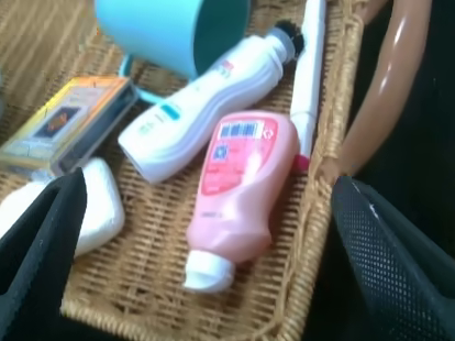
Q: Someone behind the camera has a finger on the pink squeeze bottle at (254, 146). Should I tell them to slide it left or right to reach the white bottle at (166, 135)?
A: Left.
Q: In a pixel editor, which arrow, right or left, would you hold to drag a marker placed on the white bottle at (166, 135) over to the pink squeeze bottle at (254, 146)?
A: Right.
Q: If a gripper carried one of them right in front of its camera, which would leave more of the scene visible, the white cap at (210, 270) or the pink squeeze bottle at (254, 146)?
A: The white cap.
